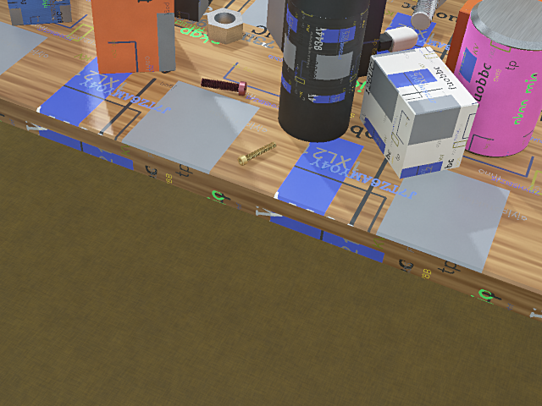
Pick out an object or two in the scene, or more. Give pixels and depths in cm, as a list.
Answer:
- box (417,112): 56.8 cm
- plug (397,40): 72.7 cm

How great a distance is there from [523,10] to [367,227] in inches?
8.03

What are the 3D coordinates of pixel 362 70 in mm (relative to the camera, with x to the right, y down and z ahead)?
(81, -118, 700)

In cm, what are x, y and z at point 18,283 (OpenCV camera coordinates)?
(-49.5, 15.8, 153.6)

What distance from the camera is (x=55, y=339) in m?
1.449

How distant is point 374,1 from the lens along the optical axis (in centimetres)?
65.2

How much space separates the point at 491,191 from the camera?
608mm

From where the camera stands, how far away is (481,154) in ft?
2.070

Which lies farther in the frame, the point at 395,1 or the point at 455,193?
the point at 395,1

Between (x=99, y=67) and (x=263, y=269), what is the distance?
3.173 ft

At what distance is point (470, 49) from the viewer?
0.590 meters

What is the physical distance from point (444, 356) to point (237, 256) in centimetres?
45.7

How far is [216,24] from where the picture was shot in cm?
72.1

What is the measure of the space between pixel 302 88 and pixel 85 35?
24.1 centimetres

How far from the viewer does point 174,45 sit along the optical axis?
675 millimetres

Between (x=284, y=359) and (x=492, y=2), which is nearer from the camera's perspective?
(x=492, y=2)

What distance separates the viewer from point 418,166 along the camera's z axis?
0.607 metres

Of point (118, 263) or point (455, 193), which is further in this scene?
point (118, 263)
